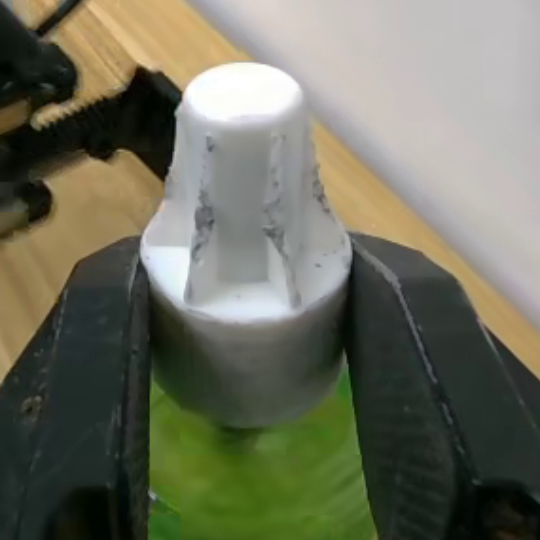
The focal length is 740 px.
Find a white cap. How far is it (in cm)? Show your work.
Position in the image: (245, 243)
Edge pixels: (226, 64), (263, 424)
Size in pixels = √((263 − 226)² + (424 − 64)²) = 362 px
Real size ≈ 4.4 cm
Distance = focal length × real size / size in pixels = 740 × 4.4 / 362 = 9.0 cm
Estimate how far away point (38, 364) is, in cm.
7.1
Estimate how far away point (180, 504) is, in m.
0.102
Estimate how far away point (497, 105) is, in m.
0.298
